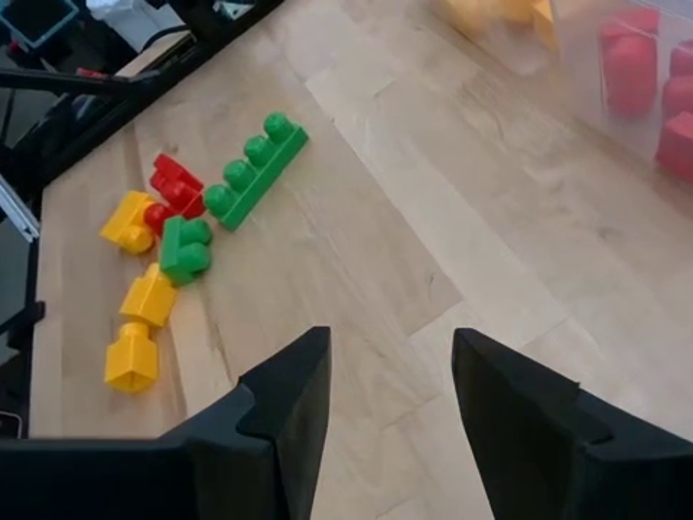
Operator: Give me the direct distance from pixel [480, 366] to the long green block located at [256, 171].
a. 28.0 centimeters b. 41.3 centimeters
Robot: b
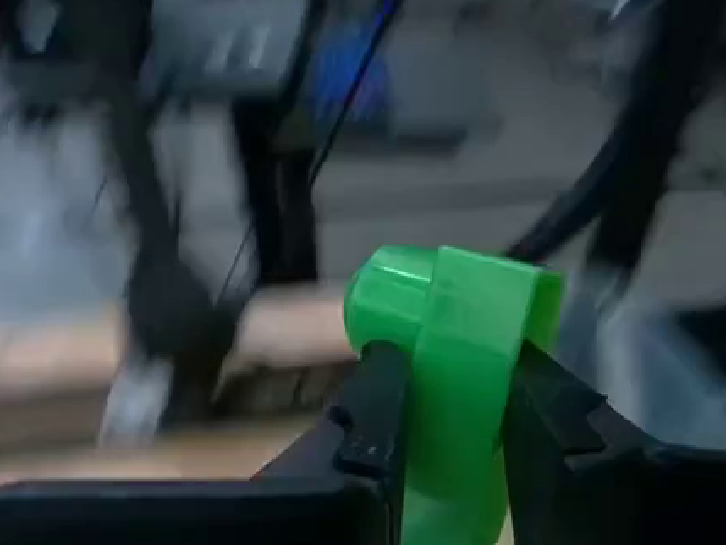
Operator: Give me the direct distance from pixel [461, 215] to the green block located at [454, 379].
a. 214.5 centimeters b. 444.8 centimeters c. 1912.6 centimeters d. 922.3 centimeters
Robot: a
